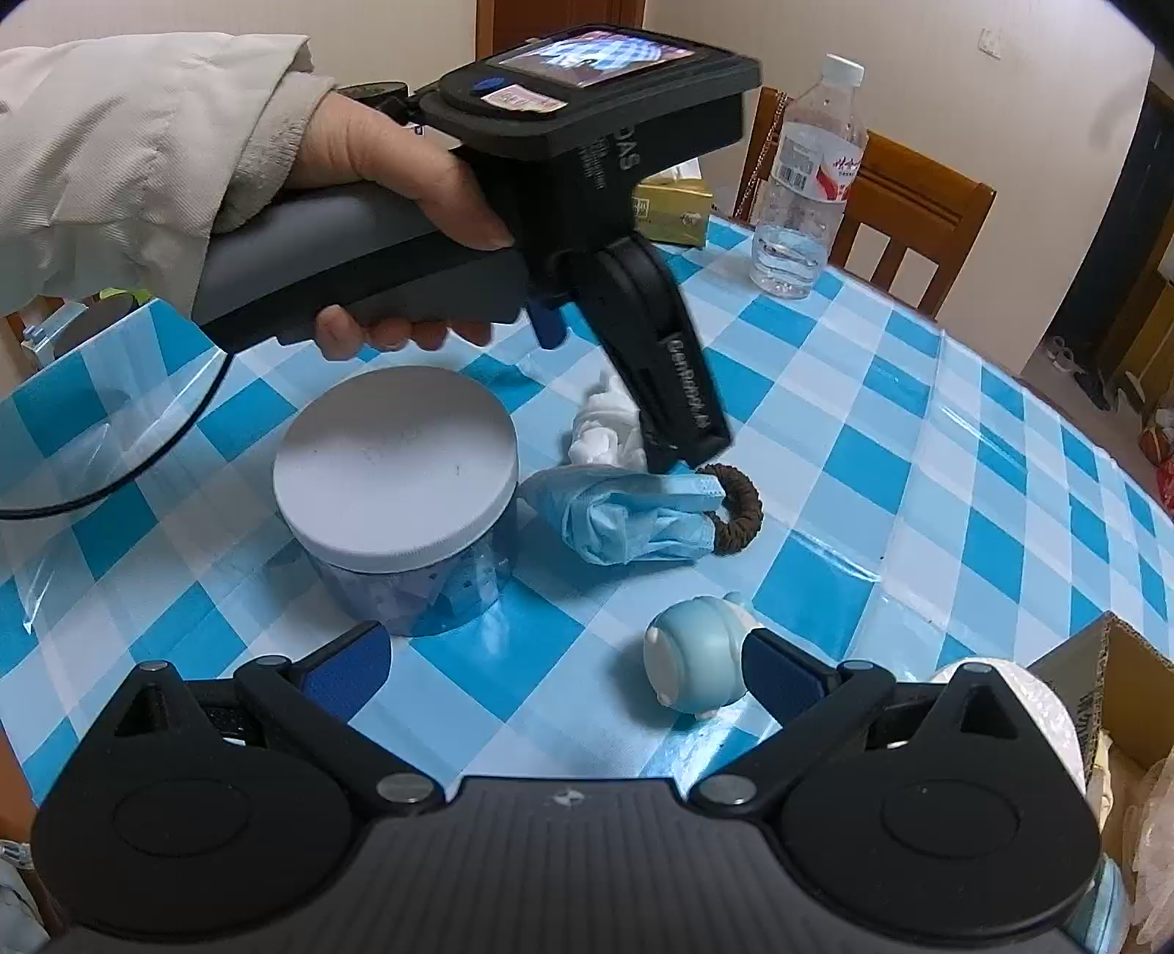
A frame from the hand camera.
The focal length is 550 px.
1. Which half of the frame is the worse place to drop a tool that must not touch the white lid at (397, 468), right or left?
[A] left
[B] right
A
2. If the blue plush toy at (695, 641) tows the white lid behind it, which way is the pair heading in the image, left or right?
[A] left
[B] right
B
